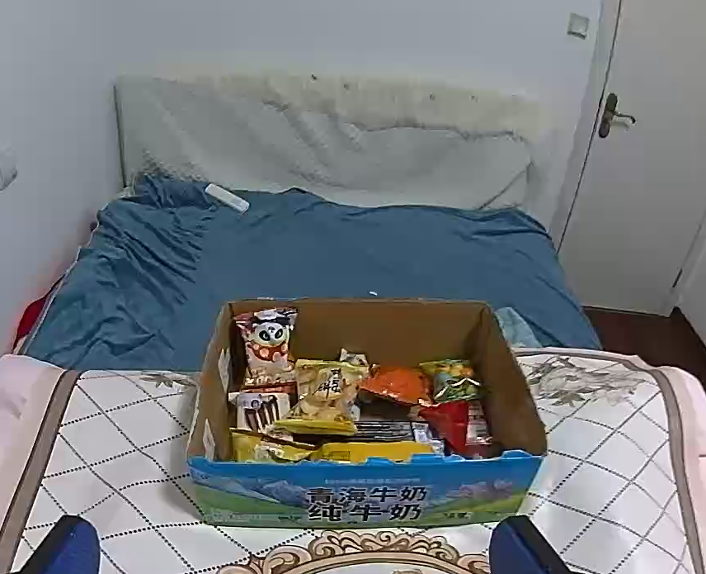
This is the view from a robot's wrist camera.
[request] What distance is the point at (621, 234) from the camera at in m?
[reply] 2.07 m.
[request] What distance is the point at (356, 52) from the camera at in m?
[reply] 1.62 m.
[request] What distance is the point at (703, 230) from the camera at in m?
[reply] 2.03 m.
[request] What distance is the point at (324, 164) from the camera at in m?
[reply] 1.76 m.
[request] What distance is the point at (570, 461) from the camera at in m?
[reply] 0.51 m.
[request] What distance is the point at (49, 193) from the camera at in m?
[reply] 1.19 m.
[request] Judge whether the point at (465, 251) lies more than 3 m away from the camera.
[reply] No.
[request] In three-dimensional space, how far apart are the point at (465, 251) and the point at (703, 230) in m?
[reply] 1.44 m.
